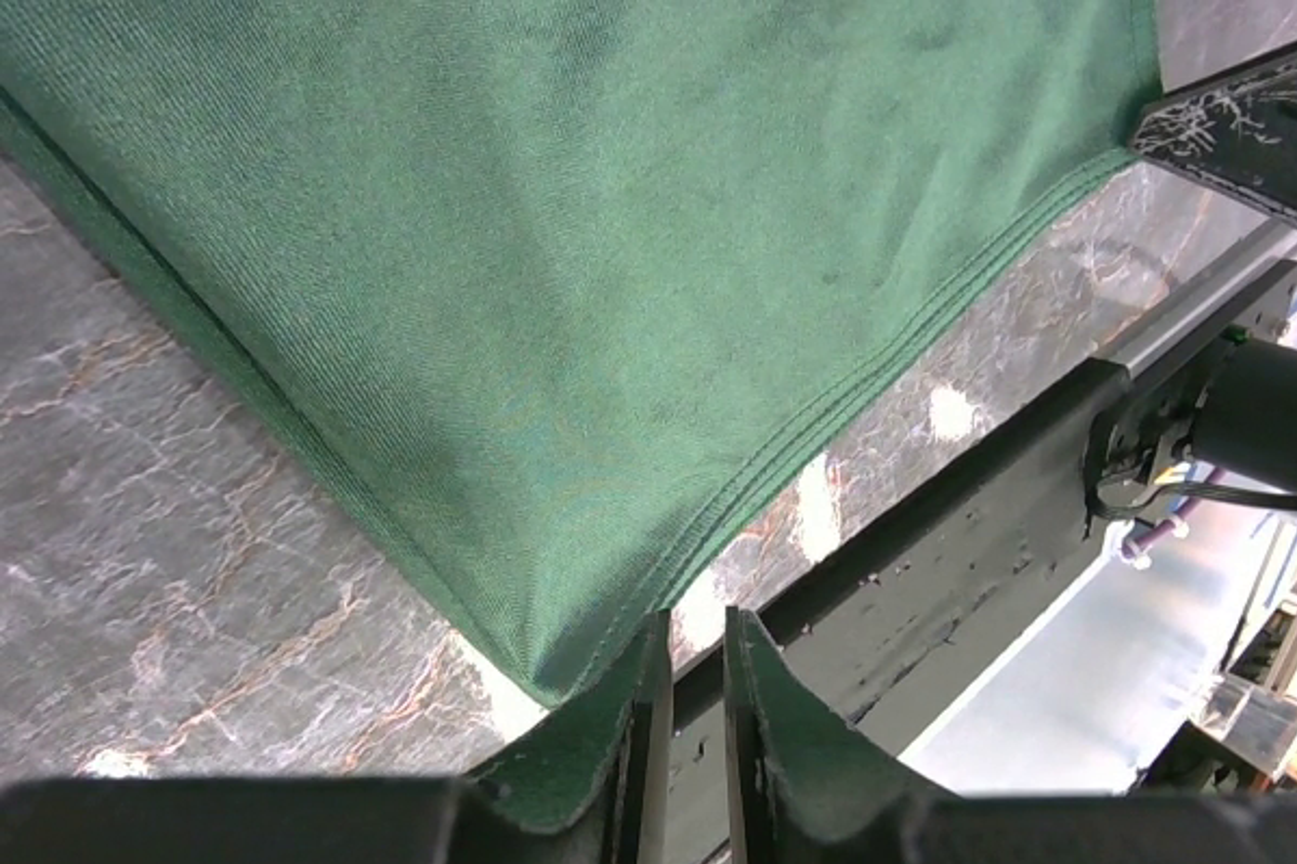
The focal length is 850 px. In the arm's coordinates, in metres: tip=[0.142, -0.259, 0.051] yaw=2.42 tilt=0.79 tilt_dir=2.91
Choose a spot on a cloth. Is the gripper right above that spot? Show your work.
Cloth: at (555, 271)
Where the gripper would land: (550, 528)
Offset right in the image: about 0.006 m
Offset up in the image: about 0.053 m
Image right, in the arm's axes = (cos(yaw), sin(yaw)) = (cos(2.42), sin(2.42)) = (-0.751, 0.661)
Image up, in the arm's axes = (-sin(yaw), cos(yaw)) = (-0.661, -0.751)
Move = offset right * image right + offset up * image up = 0.006 * (-0.751, 0.661) + 0.053 * (-0.661, -0.751) = (-0.040, -0.036) m
Goal = tip + move = (0.142, -0.259) + (-0.040, -0.036) = (0.102, -0.295) m
Length of the move = sqrt((-0.040)^2 + (-0.036)^2) = 0.054 m
Lined up (within 0.02 m)? 0.054 >= 0.02, so no
